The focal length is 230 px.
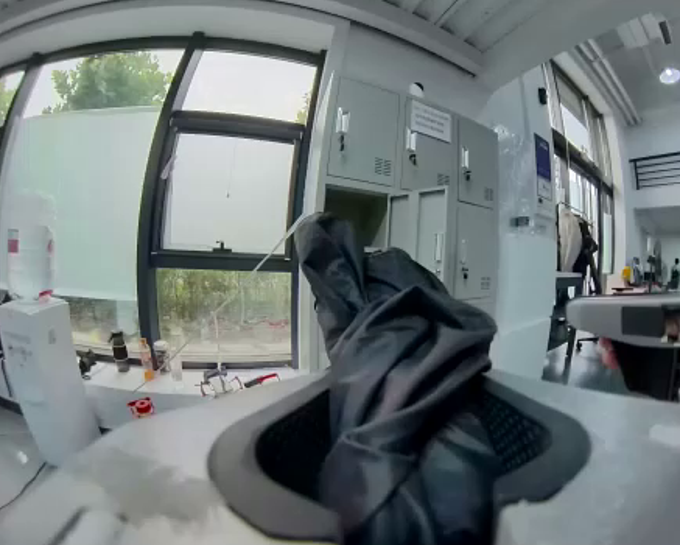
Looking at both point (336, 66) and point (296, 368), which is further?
point (296, 368)

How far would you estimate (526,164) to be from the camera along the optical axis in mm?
1072

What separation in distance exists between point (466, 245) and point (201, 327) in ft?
5.15

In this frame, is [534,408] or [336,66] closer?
[534,408]

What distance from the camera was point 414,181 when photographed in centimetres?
84.1

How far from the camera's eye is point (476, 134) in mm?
882

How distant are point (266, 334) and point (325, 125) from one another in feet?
4.18

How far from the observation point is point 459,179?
884 mm

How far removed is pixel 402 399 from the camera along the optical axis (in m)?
0.08

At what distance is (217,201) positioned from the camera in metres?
1.34

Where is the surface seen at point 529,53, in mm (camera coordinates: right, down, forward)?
(1158, -1420, 809)

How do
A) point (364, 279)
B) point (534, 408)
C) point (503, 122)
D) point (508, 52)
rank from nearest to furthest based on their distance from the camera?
point (534, 408), point (364, 279), point (508, 52), point (503, 122)

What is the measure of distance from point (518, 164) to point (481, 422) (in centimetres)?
154.8

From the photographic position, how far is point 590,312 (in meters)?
0.11

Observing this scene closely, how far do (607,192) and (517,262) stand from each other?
4.39m

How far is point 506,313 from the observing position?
97.6 centimetres

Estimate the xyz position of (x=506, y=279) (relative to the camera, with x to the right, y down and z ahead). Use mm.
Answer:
(809, 52, 973)
